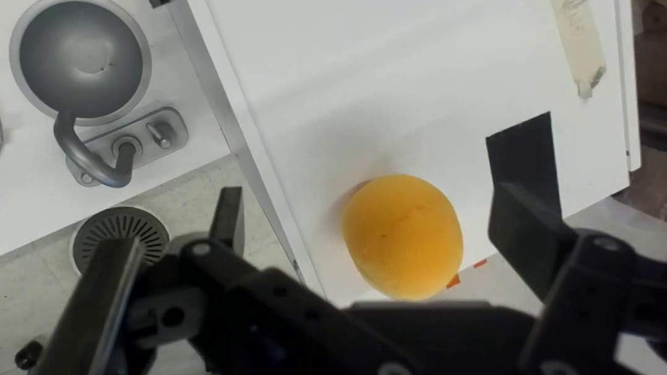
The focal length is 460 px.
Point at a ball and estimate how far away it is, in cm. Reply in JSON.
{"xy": [403, 237], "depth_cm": 23.7}
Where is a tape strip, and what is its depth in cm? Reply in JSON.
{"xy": [570, 10], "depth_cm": 28.3}
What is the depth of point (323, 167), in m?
0.275
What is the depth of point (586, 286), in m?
0.094
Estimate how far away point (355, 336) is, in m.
0.079
